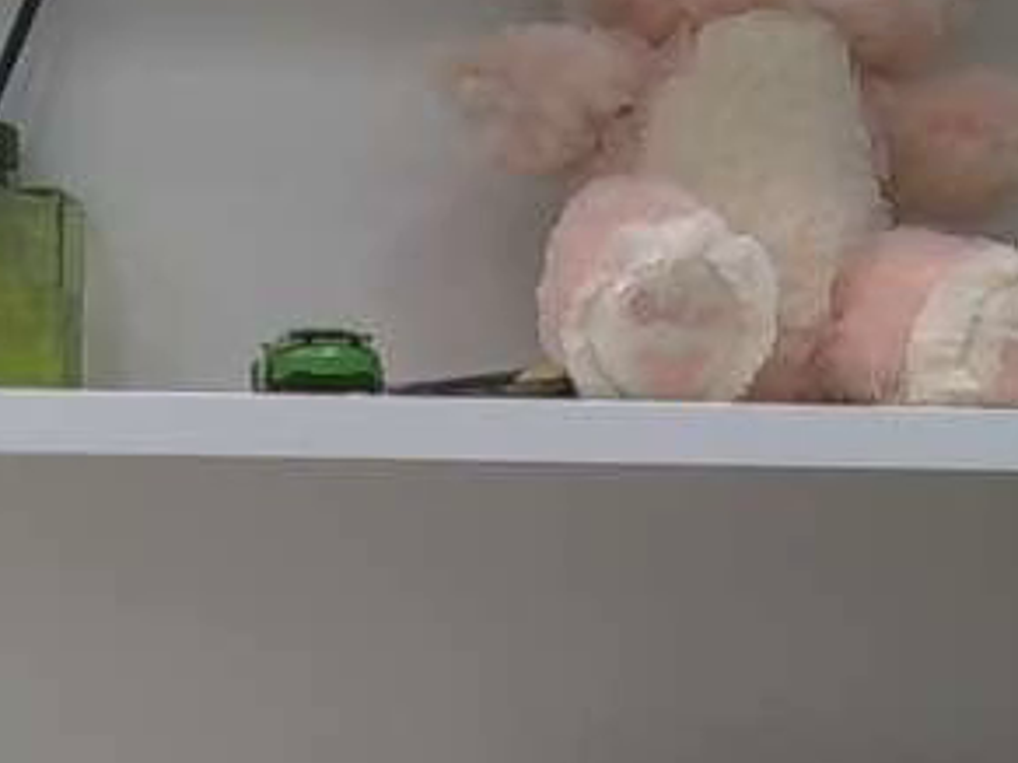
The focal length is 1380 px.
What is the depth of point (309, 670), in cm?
63.6
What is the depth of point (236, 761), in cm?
63.8
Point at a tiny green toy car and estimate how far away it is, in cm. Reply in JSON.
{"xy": [309, 362], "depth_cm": 45.1}
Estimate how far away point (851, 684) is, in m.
0.649
